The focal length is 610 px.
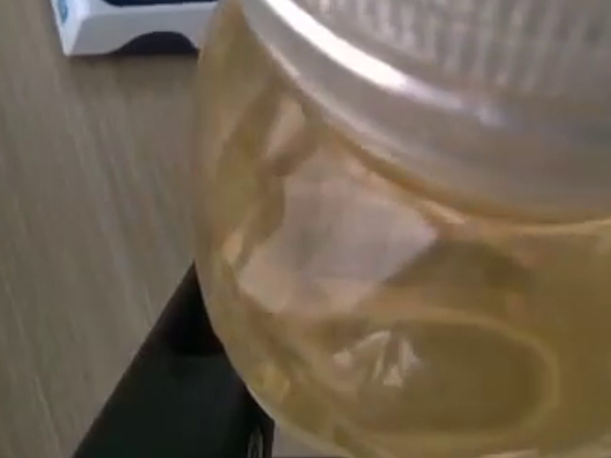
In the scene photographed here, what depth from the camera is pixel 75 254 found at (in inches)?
14.43

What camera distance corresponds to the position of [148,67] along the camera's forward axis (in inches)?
16.28

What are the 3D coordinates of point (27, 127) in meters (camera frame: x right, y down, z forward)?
(-0.160, -0.060, 0.375)

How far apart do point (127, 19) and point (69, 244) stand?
135 millimetres

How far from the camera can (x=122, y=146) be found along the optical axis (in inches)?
15.49

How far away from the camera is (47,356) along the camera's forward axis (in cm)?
34.8

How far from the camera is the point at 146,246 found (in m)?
0.383

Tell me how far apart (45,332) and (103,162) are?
0.104m

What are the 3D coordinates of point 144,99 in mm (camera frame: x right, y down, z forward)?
(-102, -84, 407)

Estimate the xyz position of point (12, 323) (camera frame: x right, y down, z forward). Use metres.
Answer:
(-0.153, 0.049, 0.346)

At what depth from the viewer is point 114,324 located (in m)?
0.364

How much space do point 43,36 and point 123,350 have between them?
7.85 inches

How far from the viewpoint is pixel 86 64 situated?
398 mm

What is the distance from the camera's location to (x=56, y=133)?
380mm

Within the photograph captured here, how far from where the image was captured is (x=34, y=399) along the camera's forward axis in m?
0.340
